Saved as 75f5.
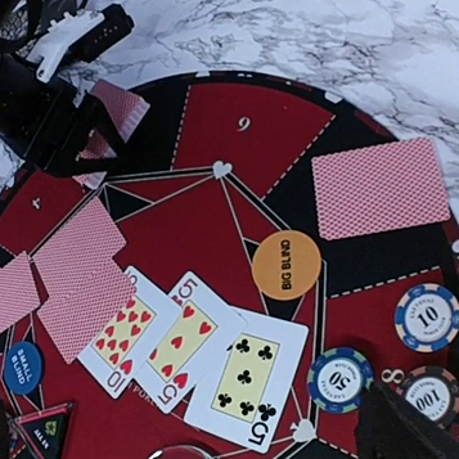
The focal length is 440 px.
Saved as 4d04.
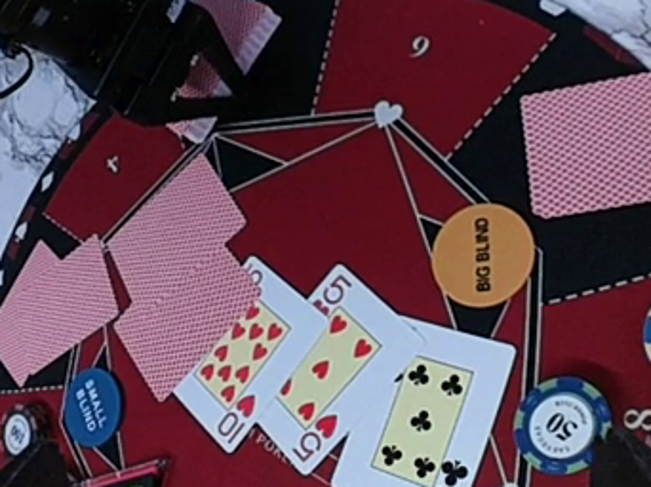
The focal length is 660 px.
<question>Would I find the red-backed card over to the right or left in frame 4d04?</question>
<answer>Right</answer>
